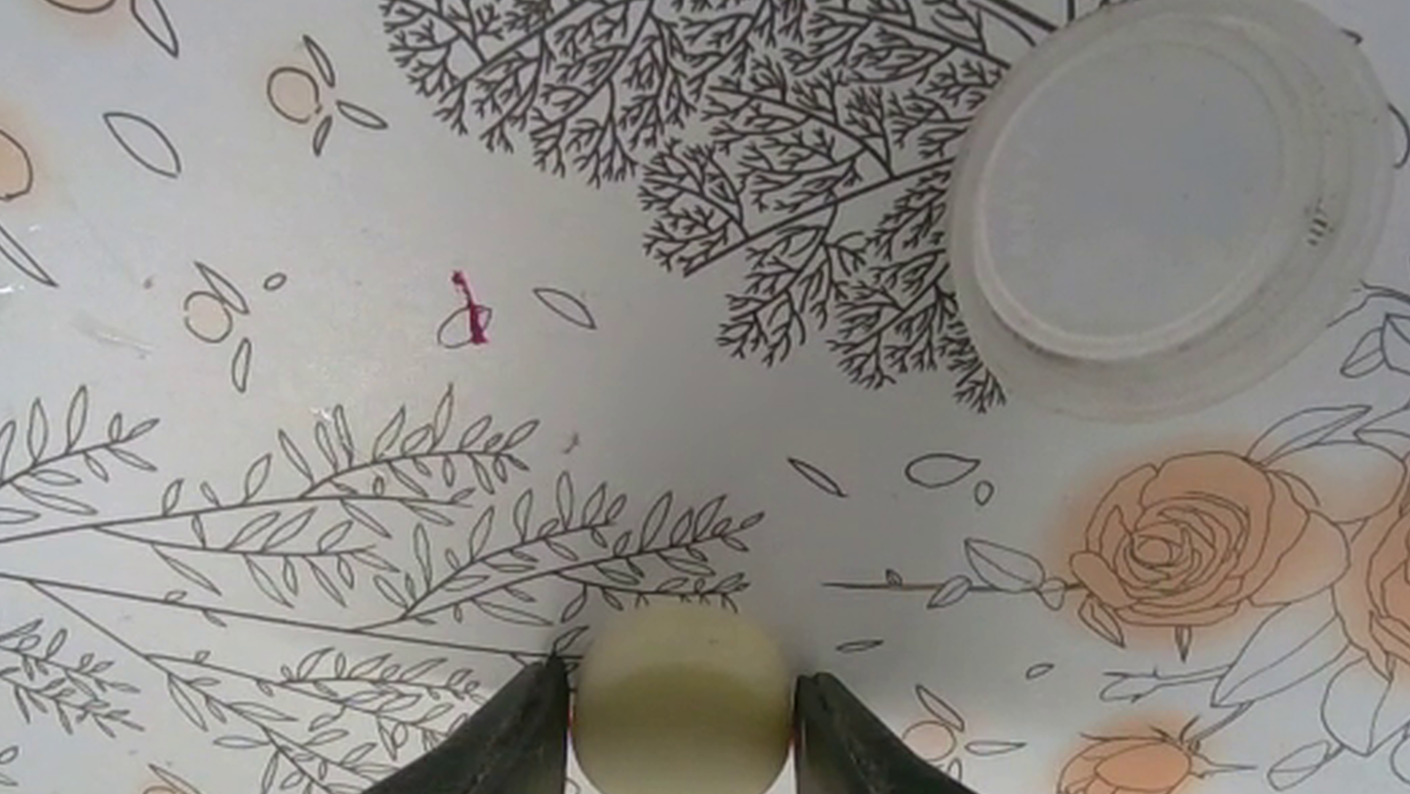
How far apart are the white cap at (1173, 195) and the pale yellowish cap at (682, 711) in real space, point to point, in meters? 0.082 m
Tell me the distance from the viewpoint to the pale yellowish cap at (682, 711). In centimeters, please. 13.7 cm
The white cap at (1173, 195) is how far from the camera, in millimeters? 112 mm
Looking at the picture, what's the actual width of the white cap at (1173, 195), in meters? 0.046 m
